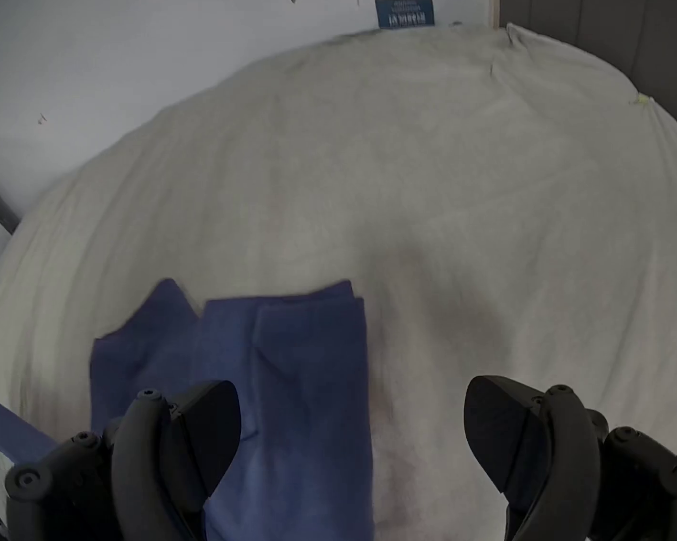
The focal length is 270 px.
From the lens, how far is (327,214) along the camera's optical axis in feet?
0.666

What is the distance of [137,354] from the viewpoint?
16.9cm

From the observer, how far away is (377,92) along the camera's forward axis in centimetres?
29.8

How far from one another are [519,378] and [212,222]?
10.23 inches

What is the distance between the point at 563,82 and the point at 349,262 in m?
0.432

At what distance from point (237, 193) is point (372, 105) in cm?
18.6

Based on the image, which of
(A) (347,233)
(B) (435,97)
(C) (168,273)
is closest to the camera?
(A) (347,233)

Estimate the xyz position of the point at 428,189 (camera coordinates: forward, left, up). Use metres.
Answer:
(0.194, -0.068, 0.062)

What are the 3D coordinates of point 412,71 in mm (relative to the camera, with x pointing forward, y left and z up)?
(323, -107, 296)

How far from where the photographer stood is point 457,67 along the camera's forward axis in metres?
0.309

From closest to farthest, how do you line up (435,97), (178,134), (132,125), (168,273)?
(168,273) < (435,97) < (178,134) < (132,125)

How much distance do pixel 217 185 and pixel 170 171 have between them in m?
0.128

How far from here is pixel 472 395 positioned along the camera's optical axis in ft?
0.317

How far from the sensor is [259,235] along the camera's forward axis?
0.681ft

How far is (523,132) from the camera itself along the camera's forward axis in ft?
0.673

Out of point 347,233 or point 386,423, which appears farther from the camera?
point 347,233

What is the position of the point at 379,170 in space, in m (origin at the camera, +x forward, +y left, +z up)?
(0.216, -0.034, 0.084)

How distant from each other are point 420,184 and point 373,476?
19.8 cm

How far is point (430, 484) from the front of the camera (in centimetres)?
10.5

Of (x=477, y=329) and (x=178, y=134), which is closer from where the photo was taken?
(x=477, y=329)

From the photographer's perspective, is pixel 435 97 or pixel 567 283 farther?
pixel 435 97

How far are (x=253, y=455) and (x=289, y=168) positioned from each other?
231 mm

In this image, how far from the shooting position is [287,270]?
0.185 m
